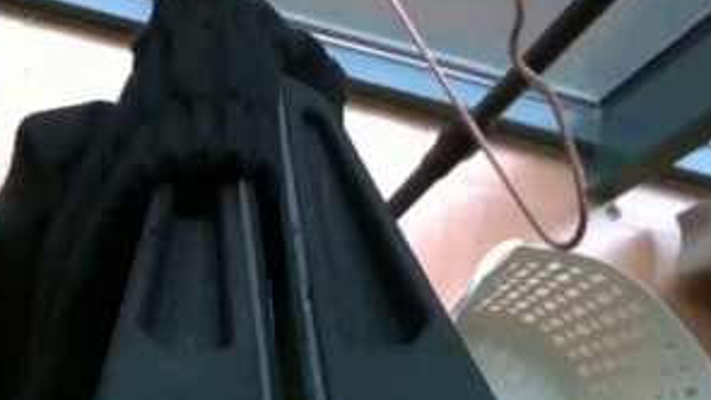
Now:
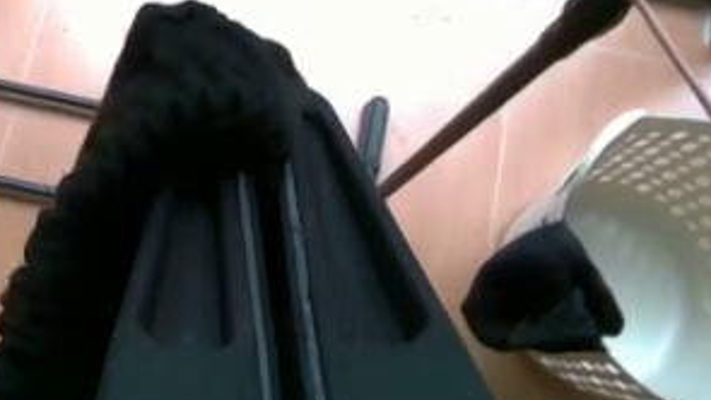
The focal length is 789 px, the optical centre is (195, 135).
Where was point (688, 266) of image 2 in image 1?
[571, 392]
